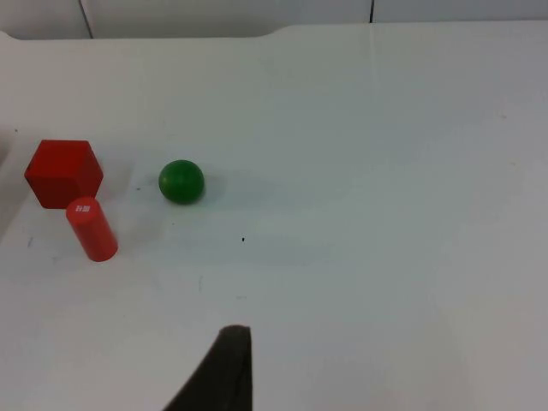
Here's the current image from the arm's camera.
**Keeping the red cylinder where it is, which way must the small green ball be moved to reach it, right or left?**
left

**Locate the small green ball first; is the red cube at (63,173) on its left or right side in the image?**
left

**Compared with 0.52 inches, is the red cylinder narrower? (Y/N)**
N

**From what you can see, is the small green ball too wide to fit between fingers opened to 2.3 inches? (Y/N)**
N

